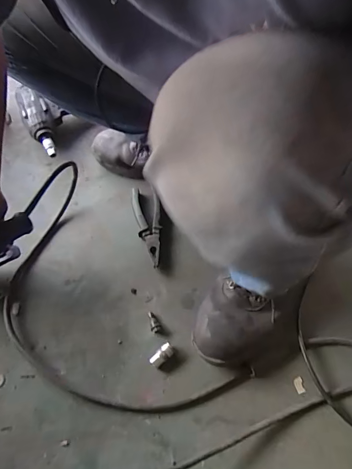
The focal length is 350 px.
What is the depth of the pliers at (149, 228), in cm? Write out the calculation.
Edge pixels: (152, 189), (155, 268)
Physical size across the line of sight ≈ 14.8 cm
Size in pixels = sqrt((155 - 152)^2 + (268 - 189)^2) = 79 px
Distance = focal length * physical size / size in pixels = 350 * 14.8 / 79 = 65.6 cm
